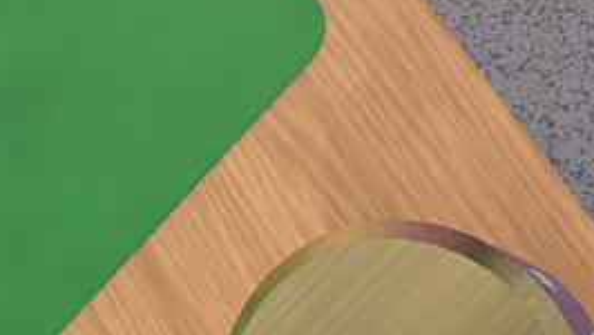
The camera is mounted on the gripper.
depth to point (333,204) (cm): 30.5
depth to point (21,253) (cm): 33.9
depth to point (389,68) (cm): 30.5
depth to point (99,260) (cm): 32.9
